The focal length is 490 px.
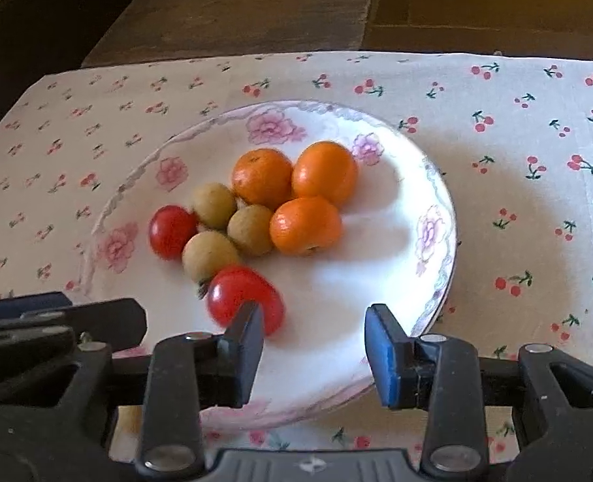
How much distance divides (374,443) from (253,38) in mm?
321

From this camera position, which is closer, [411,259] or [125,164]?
[411,259]

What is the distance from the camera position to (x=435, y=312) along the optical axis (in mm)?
183

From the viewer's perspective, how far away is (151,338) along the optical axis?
0.757ft

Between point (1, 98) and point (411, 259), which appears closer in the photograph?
point (411, 259)

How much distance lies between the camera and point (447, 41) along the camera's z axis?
0.70 metres

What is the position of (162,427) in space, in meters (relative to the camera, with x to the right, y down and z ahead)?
(-0.020, 0.028, 0.068)

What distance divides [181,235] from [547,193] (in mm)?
194

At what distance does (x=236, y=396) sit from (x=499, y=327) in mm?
153

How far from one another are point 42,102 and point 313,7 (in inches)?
10.22

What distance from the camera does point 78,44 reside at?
53.5 cm

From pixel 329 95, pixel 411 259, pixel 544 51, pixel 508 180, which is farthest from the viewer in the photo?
pixel 544 51

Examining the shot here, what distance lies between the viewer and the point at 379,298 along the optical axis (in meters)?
0.22

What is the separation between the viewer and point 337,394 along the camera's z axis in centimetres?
17.6

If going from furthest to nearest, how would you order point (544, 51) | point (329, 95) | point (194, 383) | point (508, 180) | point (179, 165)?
point (544, 51)
point (329, 95)
point (179, 165)
point (508, 180)
point (194, 383)

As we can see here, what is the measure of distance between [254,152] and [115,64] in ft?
0.76

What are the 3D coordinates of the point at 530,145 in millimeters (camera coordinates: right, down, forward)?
(136, -54, 259)

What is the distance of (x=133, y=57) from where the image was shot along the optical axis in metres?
0.40

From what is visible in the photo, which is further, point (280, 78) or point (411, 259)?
point (280, 78)

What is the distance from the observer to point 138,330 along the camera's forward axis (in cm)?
16.5

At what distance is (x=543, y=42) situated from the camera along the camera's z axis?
0.67 m

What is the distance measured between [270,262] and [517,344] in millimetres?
126

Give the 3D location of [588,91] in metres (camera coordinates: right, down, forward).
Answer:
(0.190, -0.095, 0.267)
